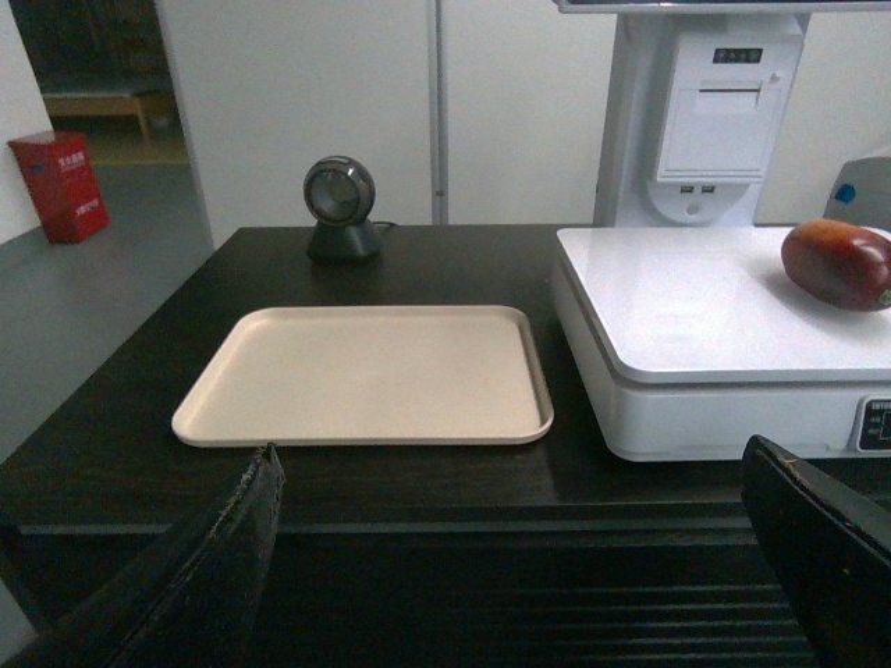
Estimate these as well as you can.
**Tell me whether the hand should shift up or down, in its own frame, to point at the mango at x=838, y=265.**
down

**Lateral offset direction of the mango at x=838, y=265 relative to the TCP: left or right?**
right

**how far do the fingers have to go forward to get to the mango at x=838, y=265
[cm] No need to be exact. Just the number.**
30

